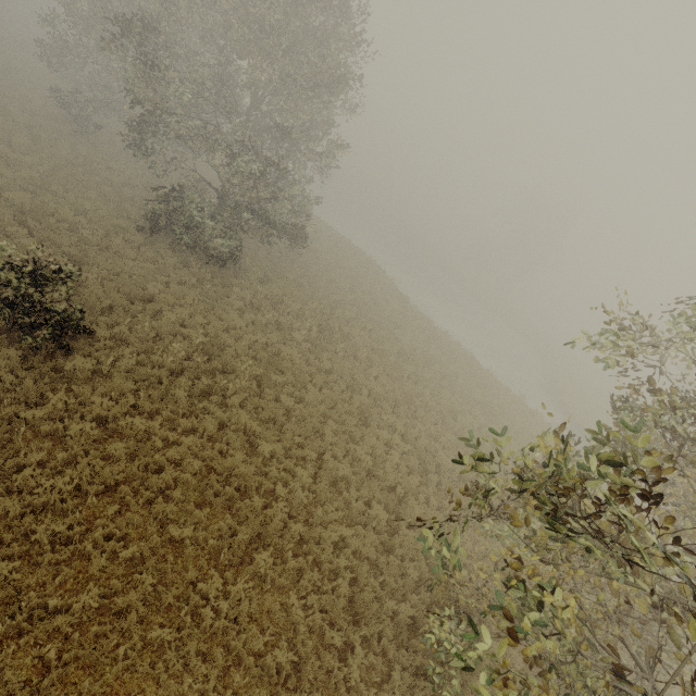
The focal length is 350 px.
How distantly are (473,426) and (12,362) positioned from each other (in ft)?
62.9

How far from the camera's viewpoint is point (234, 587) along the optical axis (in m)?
7.45

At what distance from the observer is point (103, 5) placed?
60.1ft

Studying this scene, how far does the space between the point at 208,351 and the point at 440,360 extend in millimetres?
15976

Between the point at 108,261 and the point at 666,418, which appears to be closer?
the point at 108,261

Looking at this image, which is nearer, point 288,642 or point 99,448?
point 288,642

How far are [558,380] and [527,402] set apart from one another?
41.6 feet

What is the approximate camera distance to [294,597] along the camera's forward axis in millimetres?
7848

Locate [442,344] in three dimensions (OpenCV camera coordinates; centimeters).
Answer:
(754, -31, 2789)

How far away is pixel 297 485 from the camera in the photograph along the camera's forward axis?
34.1 ft

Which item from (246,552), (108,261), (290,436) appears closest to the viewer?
(246,552)

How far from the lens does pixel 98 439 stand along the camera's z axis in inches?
356

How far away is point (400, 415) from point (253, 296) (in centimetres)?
966

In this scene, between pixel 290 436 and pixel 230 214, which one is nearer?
pixel 290 436

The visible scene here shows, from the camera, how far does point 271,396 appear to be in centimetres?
1291

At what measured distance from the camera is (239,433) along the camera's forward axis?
1107 cm

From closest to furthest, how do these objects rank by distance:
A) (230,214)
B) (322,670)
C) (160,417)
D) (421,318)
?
(322,670) → (160,417) → (230,214) → (421,318)

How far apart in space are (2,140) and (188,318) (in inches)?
589

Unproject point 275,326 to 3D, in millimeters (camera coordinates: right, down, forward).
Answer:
(-3575, -1048, 17203)

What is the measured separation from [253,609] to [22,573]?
440cm

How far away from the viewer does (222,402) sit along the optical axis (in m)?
12.0
